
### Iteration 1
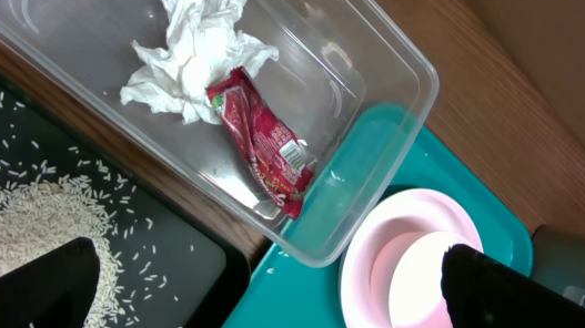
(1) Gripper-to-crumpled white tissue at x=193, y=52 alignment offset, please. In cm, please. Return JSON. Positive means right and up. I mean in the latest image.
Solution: {"right_cm": -5.9, "up_cm": 0.5}

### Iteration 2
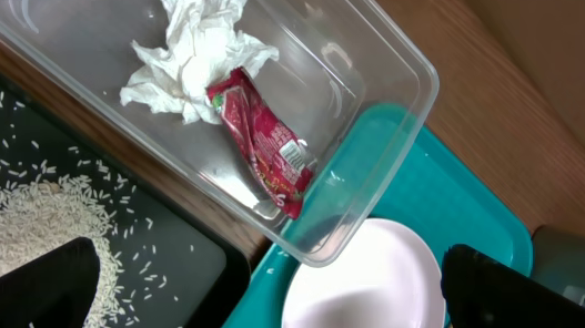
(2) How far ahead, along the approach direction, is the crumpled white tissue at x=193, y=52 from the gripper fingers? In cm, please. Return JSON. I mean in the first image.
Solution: {"value_cm": 20.1}
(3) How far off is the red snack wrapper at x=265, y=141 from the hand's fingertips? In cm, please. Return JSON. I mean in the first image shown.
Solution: {"value_cm": 21.5}
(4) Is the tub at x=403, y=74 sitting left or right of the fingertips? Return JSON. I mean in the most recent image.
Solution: {"value": "right"}
